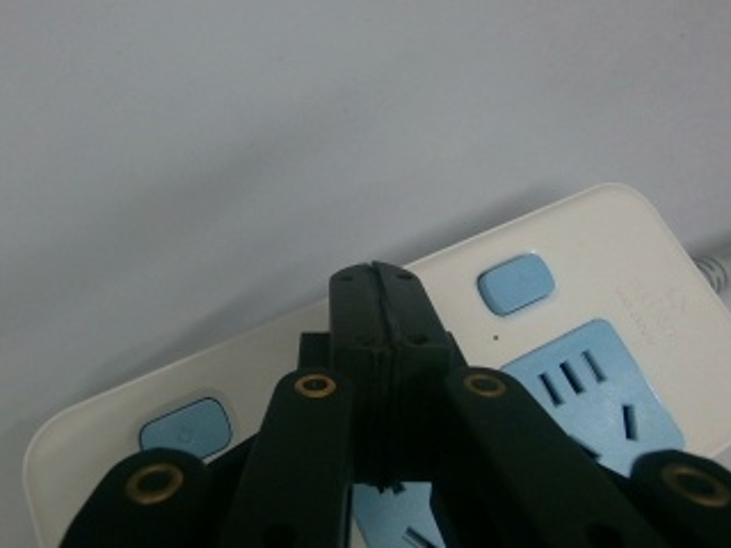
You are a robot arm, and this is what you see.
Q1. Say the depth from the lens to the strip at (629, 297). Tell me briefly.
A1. The strip at (629, 297) sits 0.13 m from the camera.

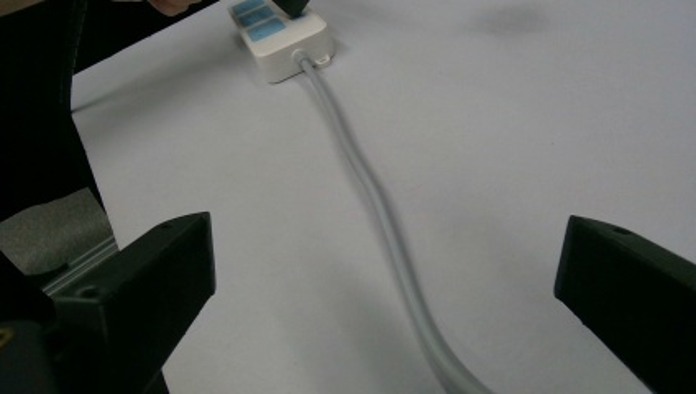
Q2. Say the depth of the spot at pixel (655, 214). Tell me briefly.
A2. The spot at pixel (655, 214) sits 0.16 m from the camera.

